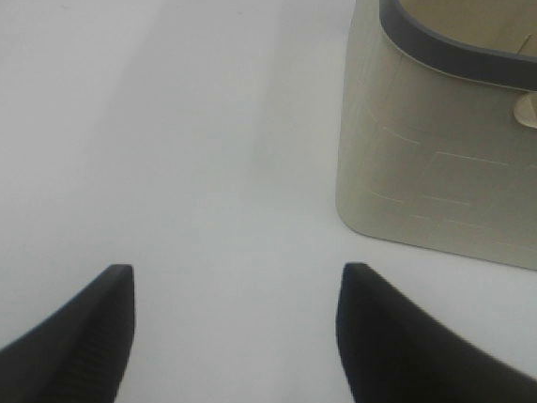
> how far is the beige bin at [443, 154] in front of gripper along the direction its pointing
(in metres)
0.184 metres
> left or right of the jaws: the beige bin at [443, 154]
Right
